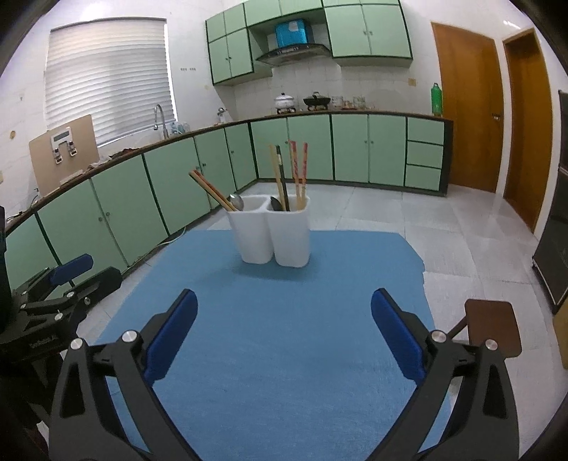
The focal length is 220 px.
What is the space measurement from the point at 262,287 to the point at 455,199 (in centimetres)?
217.7

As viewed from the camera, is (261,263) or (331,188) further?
(331,188)

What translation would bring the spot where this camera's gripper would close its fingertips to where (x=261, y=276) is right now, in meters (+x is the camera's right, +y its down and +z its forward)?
(-0.045, 0.047, 0.273)

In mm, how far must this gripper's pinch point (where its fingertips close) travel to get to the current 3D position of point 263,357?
188

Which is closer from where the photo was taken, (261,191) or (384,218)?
(384,218)

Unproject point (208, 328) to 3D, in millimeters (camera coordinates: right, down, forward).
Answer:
(-120, 153, 306)

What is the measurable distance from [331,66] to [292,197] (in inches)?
95.26

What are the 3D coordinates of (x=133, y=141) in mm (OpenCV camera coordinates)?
(-1380, -829, 1495)

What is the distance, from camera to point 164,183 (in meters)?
1.403

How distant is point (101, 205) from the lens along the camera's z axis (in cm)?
98.5

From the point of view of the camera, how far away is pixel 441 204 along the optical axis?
1.570 m

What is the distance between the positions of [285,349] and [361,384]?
0.375ft

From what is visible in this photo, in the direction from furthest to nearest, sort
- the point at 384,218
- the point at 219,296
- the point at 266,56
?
the point at 266,56
the point at 384,218
the point at 219,296

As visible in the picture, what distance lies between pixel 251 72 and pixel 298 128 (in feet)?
2.992

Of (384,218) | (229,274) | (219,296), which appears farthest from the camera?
(384,218)

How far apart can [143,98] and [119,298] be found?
5.870 ft

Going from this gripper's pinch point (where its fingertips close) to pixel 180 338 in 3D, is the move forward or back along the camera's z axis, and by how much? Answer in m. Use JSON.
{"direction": "back", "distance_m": 0.043}

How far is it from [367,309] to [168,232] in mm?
1592

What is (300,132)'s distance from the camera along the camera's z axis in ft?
6.651

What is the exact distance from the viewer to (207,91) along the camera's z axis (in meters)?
2.135

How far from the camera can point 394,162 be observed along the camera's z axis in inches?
69.67

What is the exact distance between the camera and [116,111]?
125.4 cm

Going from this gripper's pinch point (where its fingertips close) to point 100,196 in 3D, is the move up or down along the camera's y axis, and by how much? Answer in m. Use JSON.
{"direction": "up", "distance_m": 0.257}

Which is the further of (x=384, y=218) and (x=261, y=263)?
(x=384, y=218)

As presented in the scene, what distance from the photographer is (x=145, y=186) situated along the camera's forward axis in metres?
1.267

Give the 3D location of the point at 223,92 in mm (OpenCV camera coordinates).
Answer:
(-815, -1855, 2372)

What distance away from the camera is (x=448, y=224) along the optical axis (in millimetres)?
1306
